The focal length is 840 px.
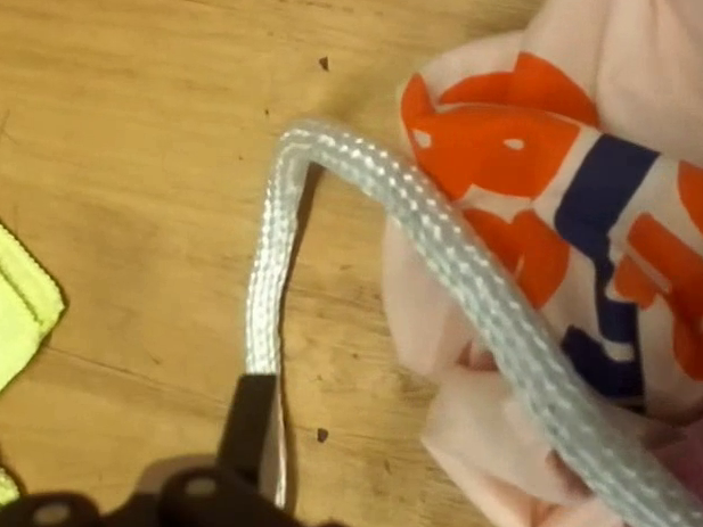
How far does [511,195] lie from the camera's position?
0.204 meters

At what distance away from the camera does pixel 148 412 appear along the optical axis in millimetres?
361

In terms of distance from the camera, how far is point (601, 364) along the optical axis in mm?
196

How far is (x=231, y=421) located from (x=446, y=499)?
21.1cm

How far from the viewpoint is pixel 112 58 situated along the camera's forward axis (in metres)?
0.317

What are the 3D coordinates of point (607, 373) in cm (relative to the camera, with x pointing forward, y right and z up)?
(19.6, 6.0, -2.6)

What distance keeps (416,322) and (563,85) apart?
0.076 meters

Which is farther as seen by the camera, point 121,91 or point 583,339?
point 121,91

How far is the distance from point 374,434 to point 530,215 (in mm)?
154

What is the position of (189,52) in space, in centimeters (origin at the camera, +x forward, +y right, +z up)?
(30.6, -5.9, 7.7)

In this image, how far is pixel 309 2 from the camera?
28.7cm

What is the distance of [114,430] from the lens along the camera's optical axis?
37.0 cm

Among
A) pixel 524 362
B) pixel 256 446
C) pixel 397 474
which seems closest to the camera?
pixel 256 446

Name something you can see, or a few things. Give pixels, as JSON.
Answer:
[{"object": "white rope", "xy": [504, 307]}]

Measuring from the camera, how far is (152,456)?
368mm

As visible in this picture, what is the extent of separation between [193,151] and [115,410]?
12.6 cm

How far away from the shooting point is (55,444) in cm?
38.4

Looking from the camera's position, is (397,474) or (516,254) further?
(397,474)
